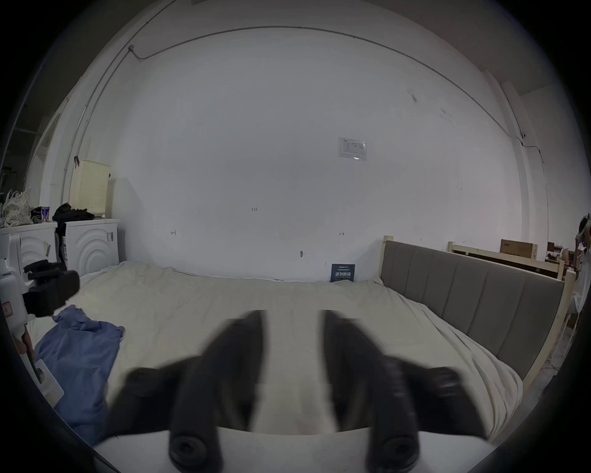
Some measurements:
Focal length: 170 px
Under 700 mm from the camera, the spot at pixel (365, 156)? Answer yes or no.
no

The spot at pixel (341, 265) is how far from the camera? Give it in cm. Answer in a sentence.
From where the picture was taken, the spot at pixel (341, 265) is about 120.5 cm away.

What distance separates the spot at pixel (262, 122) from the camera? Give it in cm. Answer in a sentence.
The spot at pixel (262, 122) lies at roughly 109.1 cm from the camera.

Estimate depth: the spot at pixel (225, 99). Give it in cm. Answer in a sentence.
The z-distance from the camera to the spot at pixel (225, 99) is 104.7 cm.

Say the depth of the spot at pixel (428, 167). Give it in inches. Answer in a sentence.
The camera sees the spot at pixel (428, 167) at a depth of 46.7 in.

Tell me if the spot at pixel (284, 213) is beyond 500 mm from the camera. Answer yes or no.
yes

